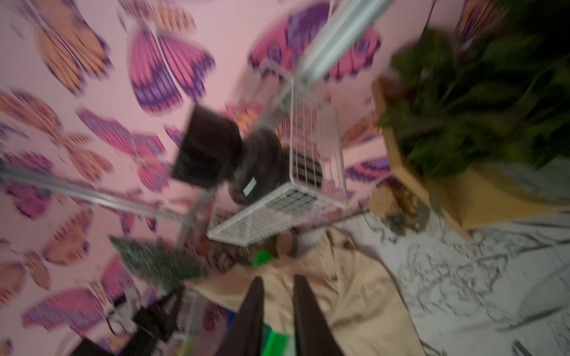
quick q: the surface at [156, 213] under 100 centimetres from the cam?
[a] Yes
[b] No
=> [a] Yes
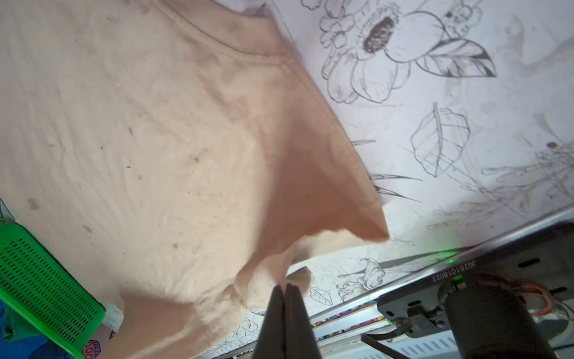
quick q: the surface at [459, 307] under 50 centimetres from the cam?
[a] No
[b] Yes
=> [b] Yes
